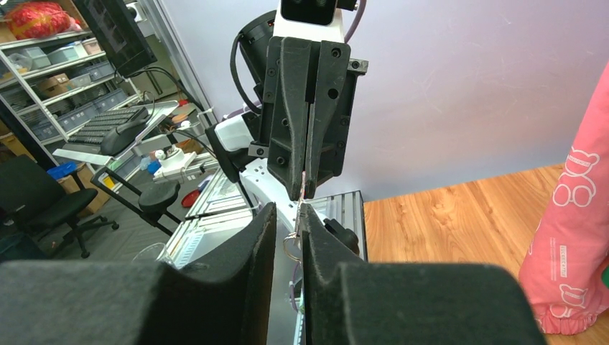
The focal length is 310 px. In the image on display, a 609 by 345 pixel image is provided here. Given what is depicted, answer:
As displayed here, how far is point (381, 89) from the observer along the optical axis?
2.269ft

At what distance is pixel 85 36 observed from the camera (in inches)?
155.66

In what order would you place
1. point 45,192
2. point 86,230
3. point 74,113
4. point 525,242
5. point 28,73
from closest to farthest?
1. point 525,242
2. point 45,192
3. point 86,230
4. point 28,73
5. point 74,113

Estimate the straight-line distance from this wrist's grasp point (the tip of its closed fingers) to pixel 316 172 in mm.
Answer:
40

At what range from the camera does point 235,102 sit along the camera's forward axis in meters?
0.735

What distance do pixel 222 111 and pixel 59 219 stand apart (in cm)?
266.9

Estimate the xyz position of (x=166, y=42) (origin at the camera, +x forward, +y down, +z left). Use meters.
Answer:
(0.669, -0.280, 0.295)

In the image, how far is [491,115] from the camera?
0.685 m

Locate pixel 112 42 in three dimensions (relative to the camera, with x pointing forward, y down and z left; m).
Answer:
(0.628, -0.264, 0.389)

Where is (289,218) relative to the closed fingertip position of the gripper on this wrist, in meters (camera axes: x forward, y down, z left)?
(0.385, 0.063, 0.014)

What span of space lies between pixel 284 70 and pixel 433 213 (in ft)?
1.894

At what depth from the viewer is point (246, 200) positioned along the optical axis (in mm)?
868

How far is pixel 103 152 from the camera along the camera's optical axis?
1.946 ft

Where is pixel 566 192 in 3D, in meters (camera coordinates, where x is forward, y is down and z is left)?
(0.332, 0.024, -0.288)

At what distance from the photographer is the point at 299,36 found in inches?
9.33

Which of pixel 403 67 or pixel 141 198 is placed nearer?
pixel 403 67

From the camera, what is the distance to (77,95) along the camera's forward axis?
3.804 m

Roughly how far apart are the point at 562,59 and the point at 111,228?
11.370 ft

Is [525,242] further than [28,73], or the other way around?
[28,73]

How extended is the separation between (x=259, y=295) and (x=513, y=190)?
2.424 ft

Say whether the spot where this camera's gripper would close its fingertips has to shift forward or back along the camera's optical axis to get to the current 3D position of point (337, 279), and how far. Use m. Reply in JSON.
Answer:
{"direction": "back", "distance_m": 0.114}

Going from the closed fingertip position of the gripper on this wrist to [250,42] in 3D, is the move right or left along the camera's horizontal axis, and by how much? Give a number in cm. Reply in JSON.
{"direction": "left", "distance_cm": 4.4}

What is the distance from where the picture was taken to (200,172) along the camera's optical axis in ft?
4.413

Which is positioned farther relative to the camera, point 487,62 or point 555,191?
point 487,62

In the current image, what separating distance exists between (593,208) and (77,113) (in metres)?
4.656

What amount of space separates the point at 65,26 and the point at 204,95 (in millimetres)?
4146

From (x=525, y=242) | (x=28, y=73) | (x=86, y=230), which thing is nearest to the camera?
(x=525, y=242)
